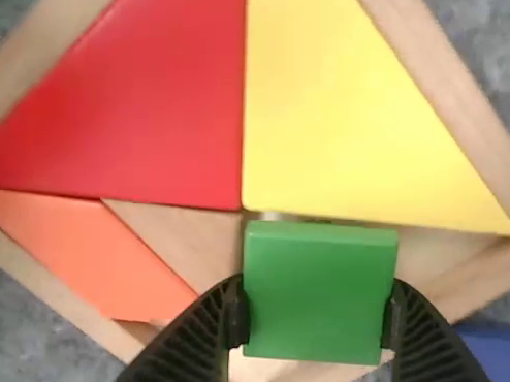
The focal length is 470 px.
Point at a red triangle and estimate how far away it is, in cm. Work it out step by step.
Pixel: (134, 119)
Endpoints: (37, 85), (242, 91)
Span in pixels = √((242 - 37)² + (91 - 85)²) = 205 px
Physical span ≈ 4.6 cm
Depth = focal length · physical span / span in pixels = 470 · 4.6 / 205 = 10.5 cm
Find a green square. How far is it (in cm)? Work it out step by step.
Pixel: (318, 279)
Endpoints: (244, 287), (387, 297)
Span in pixels = √((387 - 244)² + (297 - 287)²) = 143 px
Physical span ≈ 3.5 cm
Depth = focal length · physical span / span in pixels = 470 · 3.5 / 143 = 11.5 cm
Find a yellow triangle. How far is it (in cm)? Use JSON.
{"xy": [346, 141], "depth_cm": 10.9}
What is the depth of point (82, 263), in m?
0.126
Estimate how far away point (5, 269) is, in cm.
12.8
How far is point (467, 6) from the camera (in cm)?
10.7
